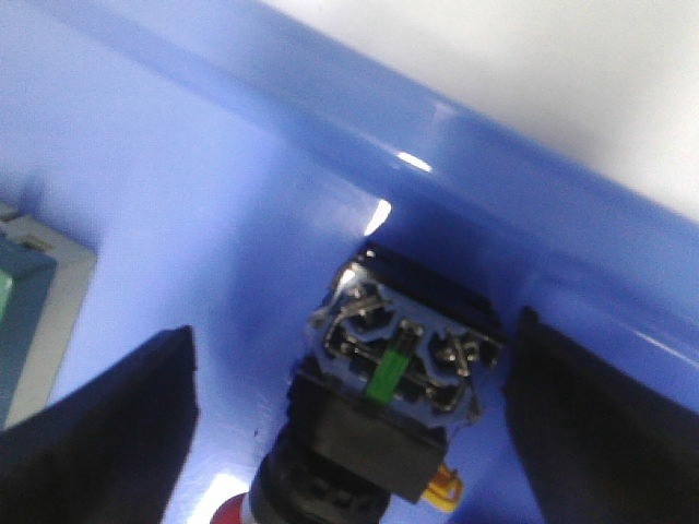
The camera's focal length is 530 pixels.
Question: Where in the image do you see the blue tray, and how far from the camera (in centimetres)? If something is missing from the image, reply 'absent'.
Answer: (220, 218), 13.5 centimeters

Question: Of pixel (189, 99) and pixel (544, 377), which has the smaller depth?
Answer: pixel (544, 377)

